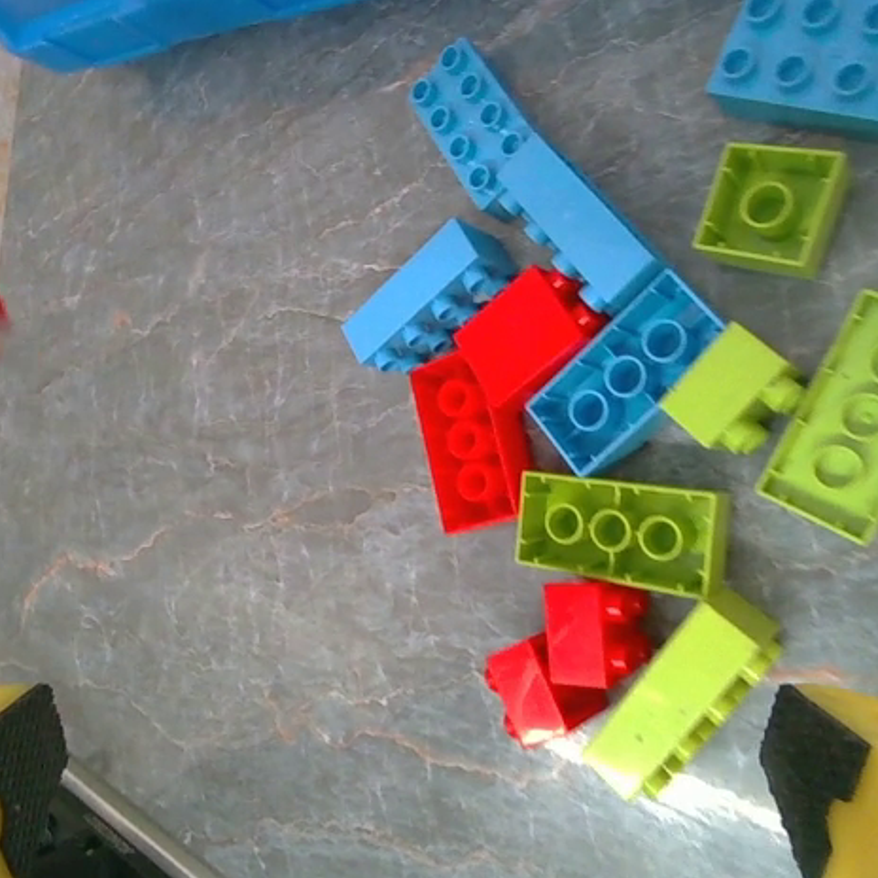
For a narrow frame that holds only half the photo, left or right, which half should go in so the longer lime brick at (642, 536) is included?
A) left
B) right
B) right
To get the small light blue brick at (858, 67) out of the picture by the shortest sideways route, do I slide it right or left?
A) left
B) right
B) right
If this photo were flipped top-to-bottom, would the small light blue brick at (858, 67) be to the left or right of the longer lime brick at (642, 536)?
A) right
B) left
A) right
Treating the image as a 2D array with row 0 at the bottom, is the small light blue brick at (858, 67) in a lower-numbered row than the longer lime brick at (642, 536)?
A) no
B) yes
A) no
